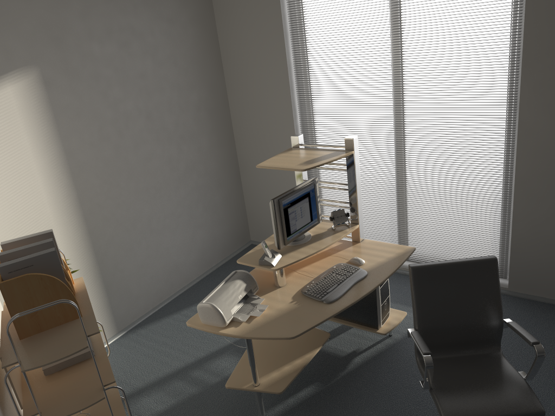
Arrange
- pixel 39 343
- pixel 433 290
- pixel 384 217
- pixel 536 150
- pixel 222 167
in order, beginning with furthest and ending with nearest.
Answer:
pixel 222 167 > pixel 384 217 > pixel 536 150 > pixel 433 290 > pixel 39 343

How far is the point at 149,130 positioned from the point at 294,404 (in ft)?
8.50

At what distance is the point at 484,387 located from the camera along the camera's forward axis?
2.48 metres

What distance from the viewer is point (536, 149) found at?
11.7ft

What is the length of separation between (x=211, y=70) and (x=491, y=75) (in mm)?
2610

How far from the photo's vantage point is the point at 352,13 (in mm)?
4041

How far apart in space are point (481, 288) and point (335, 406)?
4.12 feet

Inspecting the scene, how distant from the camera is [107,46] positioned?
3845mm

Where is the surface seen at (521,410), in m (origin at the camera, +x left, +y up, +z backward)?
(-1.17, -0.98, -2.32)

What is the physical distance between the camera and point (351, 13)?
418 cm

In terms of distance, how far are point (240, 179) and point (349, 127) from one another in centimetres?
150

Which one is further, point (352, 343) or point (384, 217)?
point (384, 217)

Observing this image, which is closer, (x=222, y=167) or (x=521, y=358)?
(x=521, y=358)

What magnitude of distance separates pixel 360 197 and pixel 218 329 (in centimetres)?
148

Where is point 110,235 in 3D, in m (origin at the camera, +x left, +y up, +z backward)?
(1.41, -0.23, -4.08)

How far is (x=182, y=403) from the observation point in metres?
3.40

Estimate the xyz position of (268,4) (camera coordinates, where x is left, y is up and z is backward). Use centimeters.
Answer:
(8, 186, -439)

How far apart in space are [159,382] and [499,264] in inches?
117

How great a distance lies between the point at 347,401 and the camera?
322 cm

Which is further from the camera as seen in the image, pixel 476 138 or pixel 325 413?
pixel 476 138

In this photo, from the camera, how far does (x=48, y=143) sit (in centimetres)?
354

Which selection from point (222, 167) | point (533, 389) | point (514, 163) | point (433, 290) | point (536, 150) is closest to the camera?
point (433, 290)

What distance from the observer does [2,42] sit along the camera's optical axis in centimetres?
320
